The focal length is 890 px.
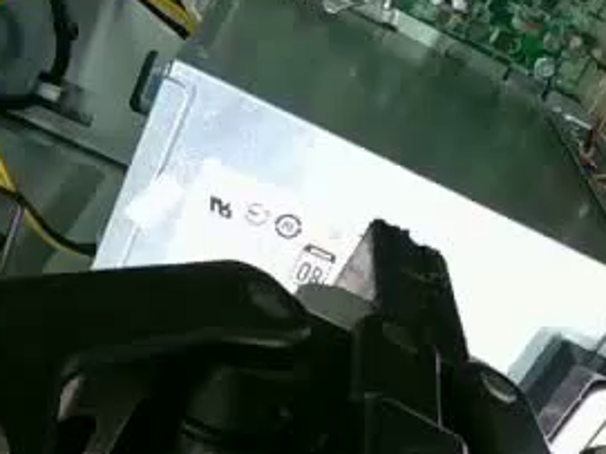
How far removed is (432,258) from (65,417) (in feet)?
0.260

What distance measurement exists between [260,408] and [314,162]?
11.3cm

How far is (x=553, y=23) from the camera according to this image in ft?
1.108

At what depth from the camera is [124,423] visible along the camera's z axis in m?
0.102

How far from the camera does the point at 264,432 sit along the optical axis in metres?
0.111

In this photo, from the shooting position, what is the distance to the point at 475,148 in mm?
257

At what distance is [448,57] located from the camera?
352 mm

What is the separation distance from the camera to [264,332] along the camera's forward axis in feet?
0.356

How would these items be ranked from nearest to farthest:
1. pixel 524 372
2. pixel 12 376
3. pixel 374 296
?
1. pixel 12 376
2. pixel 374 296
3. pixel 524 372

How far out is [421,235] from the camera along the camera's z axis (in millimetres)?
222

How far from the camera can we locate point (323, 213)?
8.70 inches

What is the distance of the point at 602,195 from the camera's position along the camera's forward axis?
0.896 feet

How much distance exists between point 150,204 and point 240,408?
120mm

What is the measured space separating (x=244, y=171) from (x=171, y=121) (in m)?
0.021

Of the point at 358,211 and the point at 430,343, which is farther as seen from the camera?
the point at 358,211

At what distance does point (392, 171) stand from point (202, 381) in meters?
0.118

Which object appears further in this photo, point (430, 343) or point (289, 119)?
point (289, 119)

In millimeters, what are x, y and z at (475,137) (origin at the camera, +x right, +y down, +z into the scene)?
(52, -26, 269)

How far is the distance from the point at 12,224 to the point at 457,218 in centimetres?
11.3

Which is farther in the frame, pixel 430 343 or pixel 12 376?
pixel 430 343

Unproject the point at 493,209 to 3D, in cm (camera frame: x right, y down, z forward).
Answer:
(4.7, -0.4, 21.9)

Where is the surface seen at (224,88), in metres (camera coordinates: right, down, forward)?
(-0.018, -0.031, 0.210)

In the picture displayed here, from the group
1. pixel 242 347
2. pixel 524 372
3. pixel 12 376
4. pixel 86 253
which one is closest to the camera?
pixel 12 376
